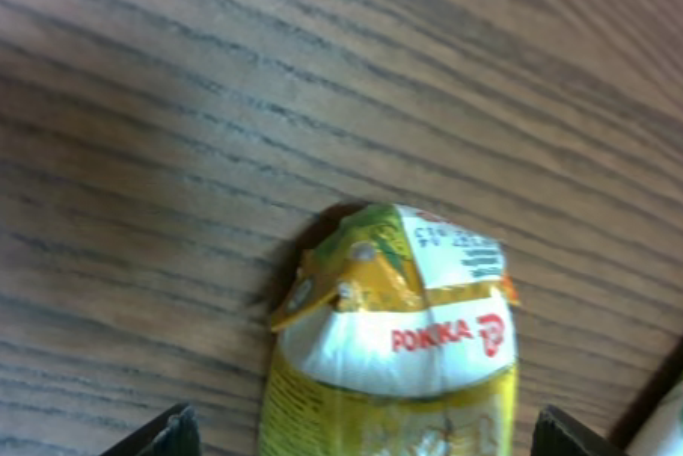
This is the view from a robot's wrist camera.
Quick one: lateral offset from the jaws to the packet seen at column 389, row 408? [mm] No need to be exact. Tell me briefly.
Roughly 6 millimeters to the right.
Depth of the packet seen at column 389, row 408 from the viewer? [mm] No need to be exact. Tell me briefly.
Approximately 101 millimeters.
